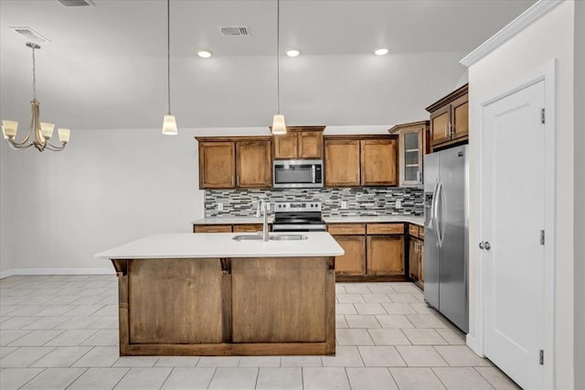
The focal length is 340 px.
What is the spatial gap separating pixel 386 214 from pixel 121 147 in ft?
14.9

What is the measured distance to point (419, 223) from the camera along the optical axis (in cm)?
451

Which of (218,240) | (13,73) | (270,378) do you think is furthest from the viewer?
(13,73)

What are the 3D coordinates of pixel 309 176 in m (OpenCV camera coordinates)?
(0.26, -0.29, 5.25)

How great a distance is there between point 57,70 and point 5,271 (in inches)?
137

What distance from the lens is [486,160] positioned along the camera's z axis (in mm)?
2680

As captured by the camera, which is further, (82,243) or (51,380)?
(82,243)

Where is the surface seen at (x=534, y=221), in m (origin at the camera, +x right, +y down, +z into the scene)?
(1.54, 0.17, 2.15)

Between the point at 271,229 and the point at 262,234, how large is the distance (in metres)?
1.79

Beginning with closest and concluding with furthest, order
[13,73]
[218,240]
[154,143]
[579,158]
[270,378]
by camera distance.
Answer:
[579,158] < [270,378] < [218,240] < [13,73] < [154,143]

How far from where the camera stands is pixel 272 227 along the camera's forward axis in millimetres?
5020

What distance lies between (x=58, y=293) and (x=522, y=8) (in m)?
6.27

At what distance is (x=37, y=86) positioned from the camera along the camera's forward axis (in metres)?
4.72

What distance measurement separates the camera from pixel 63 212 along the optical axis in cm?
566

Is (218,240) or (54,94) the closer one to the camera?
(218,240)

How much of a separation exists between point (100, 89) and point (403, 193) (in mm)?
4871

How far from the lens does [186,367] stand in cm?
264

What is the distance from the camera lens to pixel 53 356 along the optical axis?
2.85 m

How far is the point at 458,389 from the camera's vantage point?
7.57 ft

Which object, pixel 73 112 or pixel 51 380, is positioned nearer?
pixel 51 380

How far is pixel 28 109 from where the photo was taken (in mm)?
5211

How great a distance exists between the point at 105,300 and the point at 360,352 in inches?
130

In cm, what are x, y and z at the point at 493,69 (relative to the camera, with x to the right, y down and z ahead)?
(154, -97, 260)
